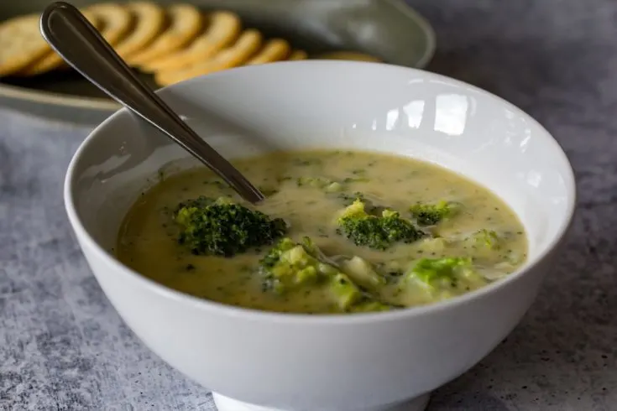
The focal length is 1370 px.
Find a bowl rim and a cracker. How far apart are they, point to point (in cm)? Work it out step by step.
Bowl rim: pixel (341, 316), depth: about 37.3 cm
Cracker: pixel (217, 60), depth: about 67.3 cm
Difference across the image: about 11.5 cm
Depth difference = 67.3 - 37.3 = 30.0 cm
Total distance = sqrt(difference across the image^2 + depth difference^2) = sqrt(11.5^2 + 30.0^2) = 32.1 cm
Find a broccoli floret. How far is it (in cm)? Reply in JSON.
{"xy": [310, 271], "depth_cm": 41.8}
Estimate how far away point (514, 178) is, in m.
0.47
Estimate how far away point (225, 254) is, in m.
0.44
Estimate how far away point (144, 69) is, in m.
0.68
